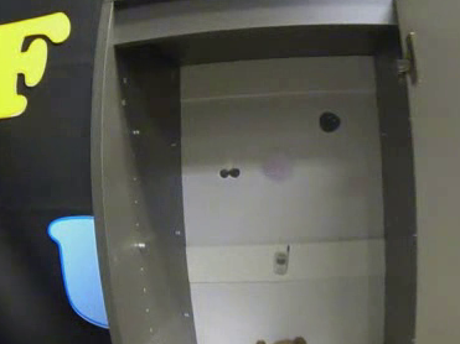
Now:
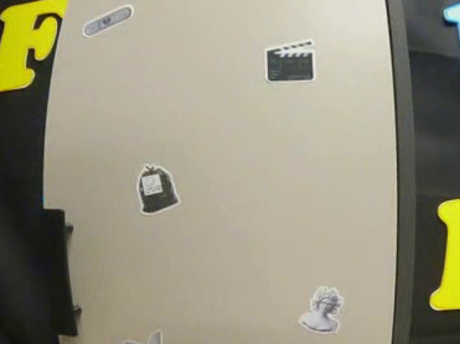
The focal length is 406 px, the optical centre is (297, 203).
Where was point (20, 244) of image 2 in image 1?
[24, 276]
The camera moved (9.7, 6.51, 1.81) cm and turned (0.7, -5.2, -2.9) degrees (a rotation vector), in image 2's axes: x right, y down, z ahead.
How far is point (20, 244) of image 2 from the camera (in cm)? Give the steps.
Match in image 1: (24, 276)
Lens distortion: too large to triangulate
Estimated depth ~ 79.2 cm
